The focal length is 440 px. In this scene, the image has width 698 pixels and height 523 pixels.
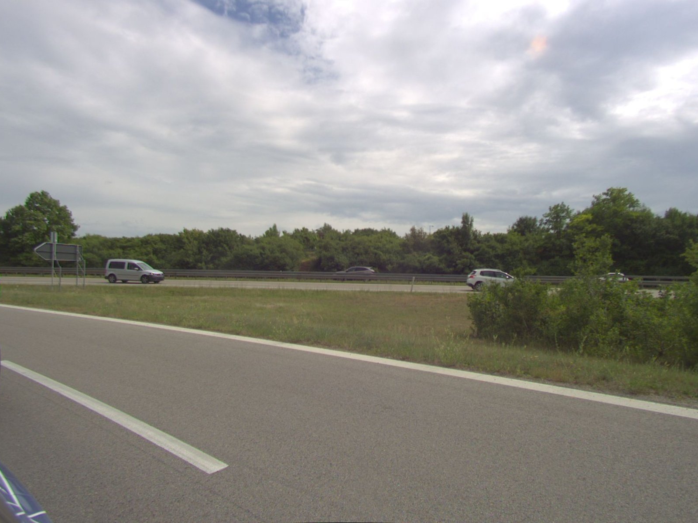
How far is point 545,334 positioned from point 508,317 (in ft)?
3.90

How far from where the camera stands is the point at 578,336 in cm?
1214

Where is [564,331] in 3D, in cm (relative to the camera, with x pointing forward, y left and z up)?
(1244, -613, -193)

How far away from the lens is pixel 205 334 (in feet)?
30.5

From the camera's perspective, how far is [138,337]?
9.15 metres

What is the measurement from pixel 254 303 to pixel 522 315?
1347 centimetres

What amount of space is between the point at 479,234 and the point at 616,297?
164ft

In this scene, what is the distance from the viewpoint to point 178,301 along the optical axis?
22411 millimetres

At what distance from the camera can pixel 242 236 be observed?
2648 inches

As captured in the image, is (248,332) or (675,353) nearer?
(248,332)

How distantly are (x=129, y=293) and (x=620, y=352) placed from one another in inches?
1014

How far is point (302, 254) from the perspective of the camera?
62.1 m

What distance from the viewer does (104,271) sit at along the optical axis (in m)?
33.6

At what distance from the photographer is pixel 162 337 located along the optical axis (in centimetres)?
911

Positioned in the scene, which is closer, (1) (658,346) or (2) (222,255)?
(1) (658,346)

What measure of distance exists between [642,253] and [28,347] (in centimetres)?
6314

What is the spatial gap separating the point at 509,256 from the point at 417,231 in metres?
13.0

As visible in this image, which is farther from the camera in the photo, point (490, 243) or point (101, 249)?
point (101, 249)

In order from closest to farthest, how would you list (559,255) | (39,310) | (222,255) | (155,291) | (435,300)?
(39,310)
(435,300)
(155,291)
(559,255)
(222,255)

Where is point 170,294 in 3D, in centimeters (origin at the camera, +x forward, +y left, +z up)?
(2710, 1113, -199)

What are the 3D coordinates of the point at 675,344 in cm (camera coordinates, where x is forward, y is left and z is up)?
(1166, -869, -215)

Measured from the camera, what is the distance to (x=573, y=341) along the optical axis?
39.5 feet

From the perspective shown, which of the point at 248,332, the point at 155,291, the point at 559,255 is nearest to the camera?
the point at 248,332
